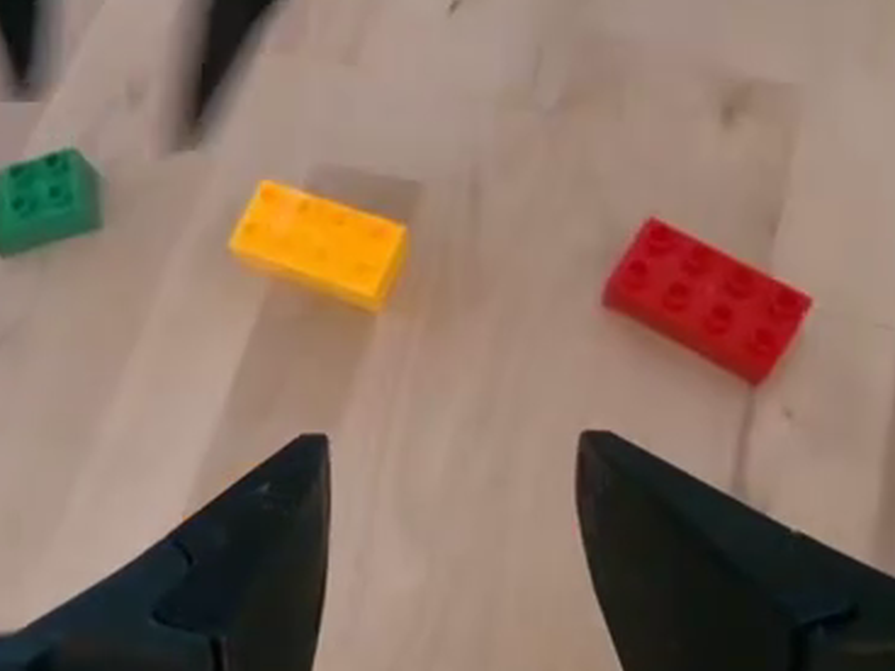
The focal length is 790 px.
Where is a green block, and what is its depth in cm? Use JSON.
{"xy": [47, 200], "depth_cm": 33.0}
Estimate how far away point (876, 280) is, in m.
0.290
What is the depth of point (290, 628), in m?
0.079
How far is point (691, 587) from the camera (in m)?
0.073
